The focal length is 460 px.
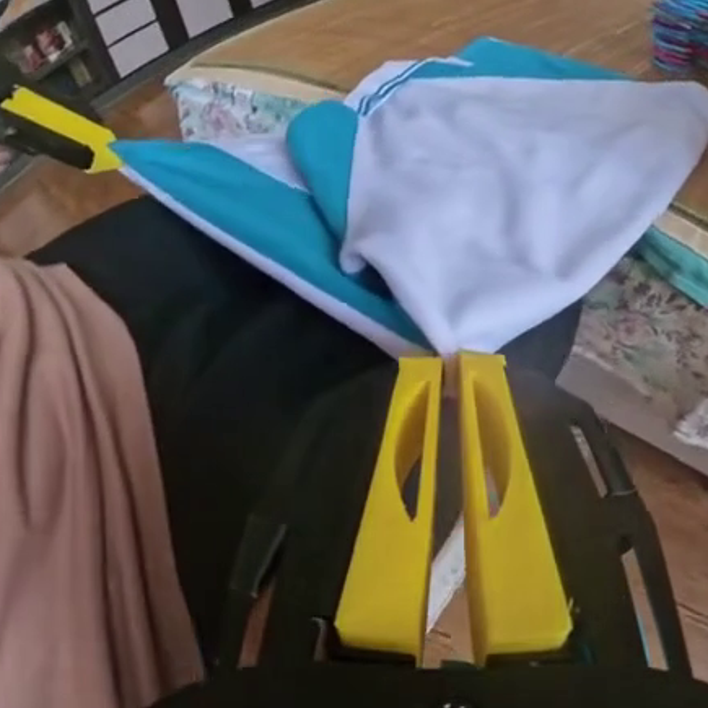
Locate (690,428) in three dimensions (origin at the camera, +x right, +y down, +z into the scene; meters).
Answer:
(0.451, 0.102, 0.499)

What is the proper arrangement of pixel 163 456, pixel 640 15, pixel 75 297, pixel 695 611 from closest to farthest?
1. pixel 163 456
2. pixel 75 297
3. pixel 695 611
4. pixel 640 15

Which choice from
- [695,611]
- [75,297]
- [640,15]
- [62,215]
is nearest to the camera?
[75,297]

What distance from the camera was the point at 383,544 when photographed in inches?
2.82

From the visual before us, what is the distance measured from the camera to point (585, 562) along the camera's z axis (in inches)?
2.44

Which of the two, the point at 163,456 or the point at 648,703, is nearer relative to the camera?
the point at 648,703

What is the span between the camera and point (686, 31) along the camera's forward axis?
504mm

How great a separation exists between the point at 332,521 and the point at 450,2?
1.21 m

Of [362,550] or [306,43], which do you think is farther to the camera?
[306,43]

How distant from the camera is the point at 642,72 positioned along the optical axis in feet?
1.88

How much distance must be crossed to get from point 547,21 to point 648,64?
0.27 metres

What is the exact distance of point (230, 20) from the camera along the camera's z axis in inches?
114.16

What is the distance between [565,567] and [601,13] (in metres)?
1.18

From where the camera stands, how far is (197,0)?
263.6 centimetres

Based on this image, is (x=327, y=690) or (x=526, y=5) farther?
(x=526, y=5)

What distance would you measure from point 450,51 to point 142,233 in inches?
24.75

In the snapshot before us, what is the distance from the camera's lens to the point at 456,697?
0.04 m

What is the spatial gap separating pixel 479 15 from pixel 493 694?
1.11 meters

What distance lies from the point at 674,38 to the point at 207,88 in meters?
0.88

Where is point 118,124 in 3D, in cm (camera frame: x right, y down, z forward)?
(-147.4, -134.6, 242.6)

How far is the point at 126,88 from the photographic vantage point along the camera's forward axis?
8.947 feet

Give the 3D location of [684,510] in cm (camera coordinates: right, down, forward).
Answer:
(63.9, 31.3, 70.8)

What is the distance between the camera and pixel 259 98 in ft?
2.44
